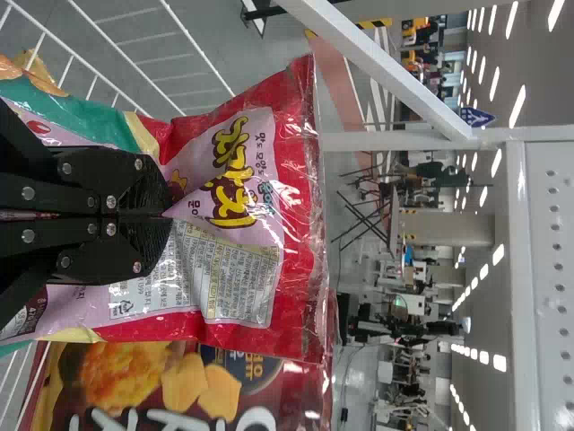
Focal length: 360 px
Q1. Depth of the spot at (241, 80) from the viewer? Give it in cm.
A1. 247.7

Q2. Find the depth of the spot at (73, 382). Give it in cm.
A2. 25.8

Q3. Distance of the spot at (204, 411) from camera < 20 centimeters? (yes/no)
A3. No.

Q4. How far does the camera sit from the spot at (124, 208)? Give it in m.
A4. 0.143

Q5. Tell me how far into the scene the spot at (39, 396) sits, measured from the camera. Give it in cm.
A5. 27.4

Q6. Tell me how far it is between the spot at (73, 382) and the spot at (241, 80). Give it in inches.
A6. 97.1

